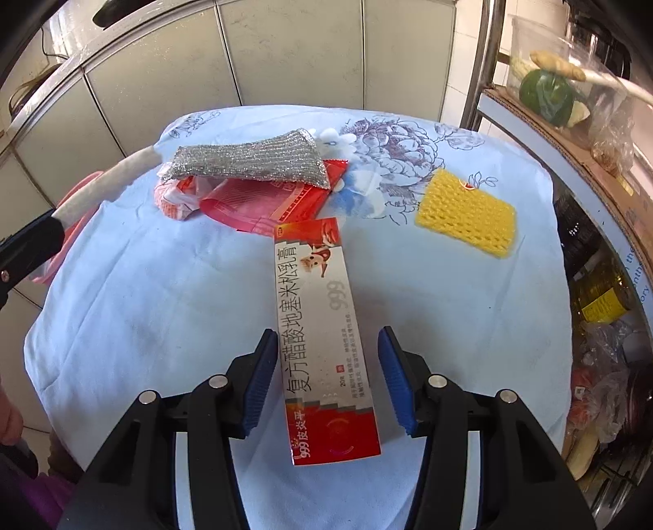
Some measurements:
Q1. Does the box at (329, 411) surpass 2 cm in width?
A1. Yes

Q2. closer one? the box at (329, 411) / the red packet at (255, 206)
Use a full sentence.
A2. Of the two, the box at (329, 411) and the red packet at (255, 206), the one nearest the camera is the box.

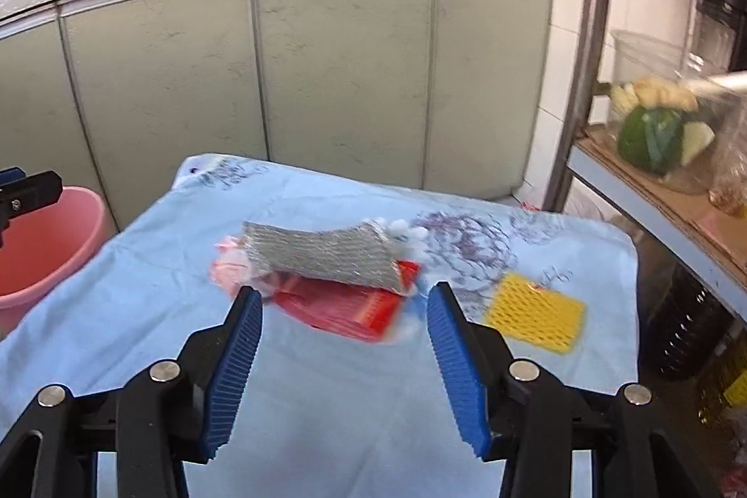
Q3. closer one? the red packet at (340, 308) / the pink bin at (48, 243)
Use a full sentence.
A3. Of the two, the red packet at (340, 308) and the pink bin at (48, 243), the one nearest the camera is the red packet.

